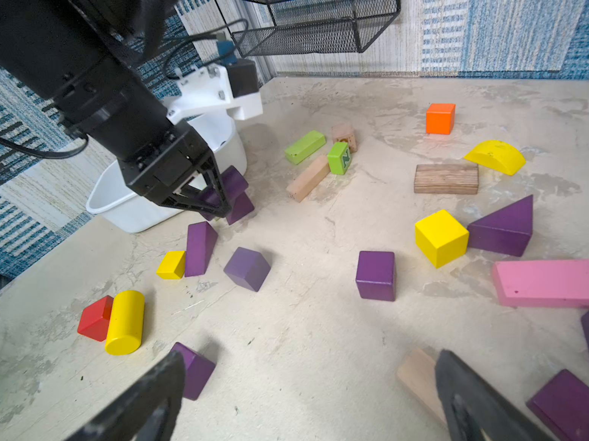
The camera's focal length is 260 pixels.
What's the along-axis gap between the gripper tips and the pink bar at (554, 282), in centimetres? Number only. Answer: 8.2
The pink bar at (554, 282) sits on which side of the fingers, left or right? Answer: right
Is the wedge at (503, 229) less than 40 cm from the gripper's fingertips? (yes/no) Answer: yes
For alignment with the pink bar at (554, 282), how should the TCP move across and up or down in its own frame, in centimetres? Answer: right by 17.0, down by 2.6
